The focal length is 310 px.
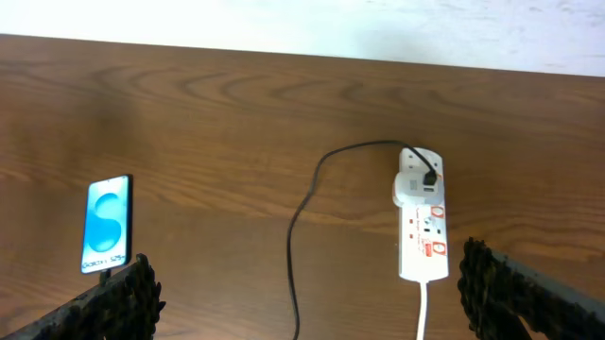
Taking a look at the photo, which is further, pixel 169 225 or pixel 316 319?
pixel 169 225

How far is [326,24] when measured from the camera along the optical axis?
566 mm

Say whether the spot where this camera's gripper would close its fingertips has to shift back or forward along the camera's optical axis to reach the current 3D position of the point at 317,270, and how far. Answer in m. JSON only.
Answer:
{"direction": "forward", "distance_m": 0.366}

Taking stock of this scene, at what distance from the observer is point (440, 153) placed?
1.736ft

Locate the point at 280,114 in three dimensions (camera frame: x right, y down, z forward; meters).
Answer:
(-0.037, -0.102, 0.584)

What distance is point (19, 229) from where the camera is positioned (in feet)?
1.706

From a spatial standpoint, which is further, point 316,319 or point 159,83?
point 159,83

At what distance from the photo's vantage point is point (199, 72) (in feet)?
2.105

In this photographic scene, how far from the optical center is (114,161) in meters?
0.564

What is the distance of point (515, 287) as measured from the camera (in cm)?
7.2

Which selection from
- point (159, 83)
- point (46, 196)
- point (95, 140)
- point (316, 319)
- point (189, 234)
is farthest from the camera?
point (159, 83)

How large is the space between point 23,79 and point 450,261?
0.921 meters

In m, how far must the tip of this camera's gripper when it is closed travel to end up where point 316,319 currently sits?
0.383

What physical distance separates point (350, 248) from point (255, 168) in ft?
0.685

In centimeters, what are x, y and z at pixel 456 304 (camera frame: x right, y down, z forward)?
(22.0, 19.2, 42.8)

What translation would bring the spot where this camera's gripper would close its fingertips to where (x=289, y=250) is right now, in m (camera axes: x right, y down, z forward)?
(-0.015, 0.093, 0.380)

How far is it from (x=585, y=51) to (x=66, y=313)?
0.762 metres

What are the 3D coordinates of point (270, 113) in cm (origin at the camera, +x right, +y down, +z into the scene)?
(-5.5, -10.4, 58.6)

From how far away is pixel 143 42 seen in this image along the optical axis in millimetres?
681

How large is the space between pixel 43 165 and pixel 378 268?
24.71 inches

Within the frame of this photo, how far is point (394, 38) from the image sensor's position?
57.1cm

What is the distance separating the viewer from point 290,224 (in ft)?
1.614

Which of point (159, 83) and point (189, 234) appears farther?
point (159, 83)

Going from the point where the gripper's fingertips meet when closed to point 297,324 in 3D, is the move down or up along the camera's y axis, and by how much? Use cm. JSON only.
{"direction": "down", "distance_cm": 18.5}

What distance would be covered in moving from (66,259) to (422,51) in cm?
72.4

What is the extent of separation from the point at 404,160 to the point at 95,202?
527 mm

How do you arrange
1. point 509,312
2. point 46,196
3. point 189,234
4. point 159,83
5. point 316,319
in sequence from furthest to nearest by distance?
point 159,83 → point 46,196 → point 189,234 → point 316,319 → point 509,312
